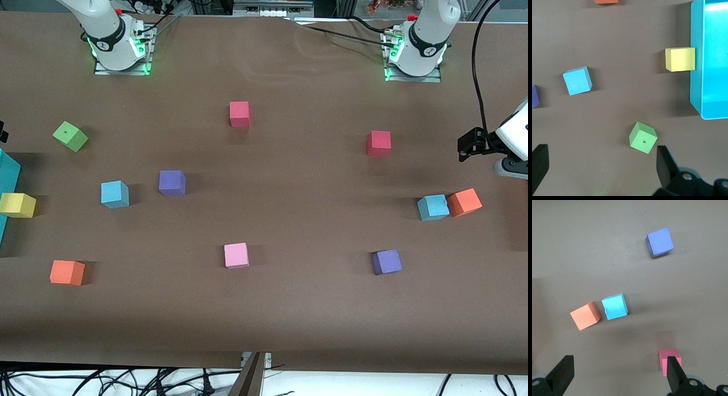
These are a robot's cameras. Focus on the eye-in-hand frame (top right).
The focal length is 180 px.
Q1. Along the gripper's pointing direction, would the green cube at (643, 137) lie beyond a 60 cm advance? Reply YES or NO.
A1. NO.

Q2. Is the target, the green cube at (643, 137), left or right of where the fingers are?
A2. right

